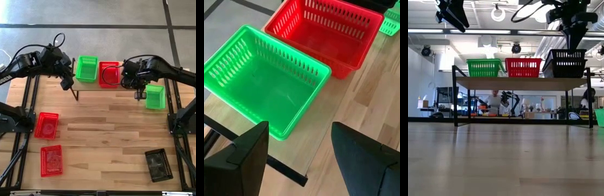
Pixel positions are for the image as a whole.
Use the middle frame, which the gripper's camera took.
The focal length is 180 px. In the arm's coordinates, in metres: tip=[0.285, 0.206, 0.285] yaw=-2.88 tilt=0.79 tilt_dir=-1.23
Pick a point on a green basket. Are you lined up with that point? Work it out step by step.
Green basket: at (262, 84)
Where the gripper would land, going straight down: (303, 159)
Error right in the image ≈ -0.065 m
Error up in the image ≈ 0.118 m
Image right, in the arm's axes = (cos(yaw), sin(yaw)) = (cos(-2.88), sin(-2.88)) = (-0.966, -0.259)
Image up, in the arm's axes = (-sin(yaw), cos(yaw)) = (0.259, -0.966)
Move = error right × image right + error up × image up = -0.065 × (-0.966, -0.259) + 0.118 × (0.259, -0.966) = (0.093, -0.097) m
Goal = tip + move = (0.285, 0.206) + (0.093, -0.097) = (0.378, 0.109) m
Distance to move = √(0.093² + (-0.097)²) = 0.134 m
Lined up (within 0.02 m)? 0.134 ≥ 0.02, so no
